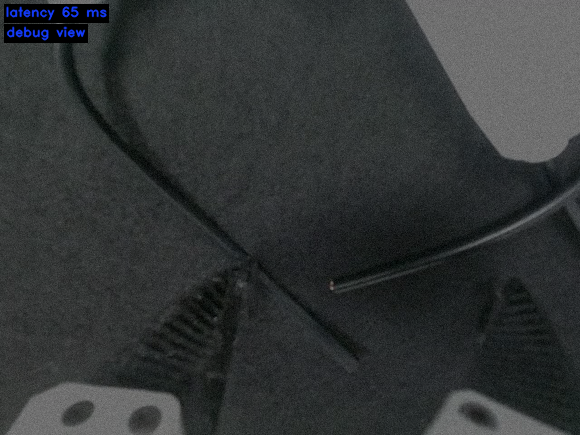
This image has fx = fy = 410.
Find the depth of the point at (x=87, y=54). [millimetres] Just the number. 93
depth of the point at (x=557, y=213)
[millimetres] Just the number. 107
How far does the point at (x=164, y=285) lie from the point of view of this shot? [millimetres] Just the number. 121
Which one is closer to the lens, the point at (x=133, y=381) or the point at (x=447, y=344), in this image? point at (x=133, y=381)
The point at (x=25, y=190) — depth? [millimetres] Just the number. 109
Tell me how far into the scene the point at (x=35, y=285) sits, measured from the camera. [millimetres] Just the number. 122
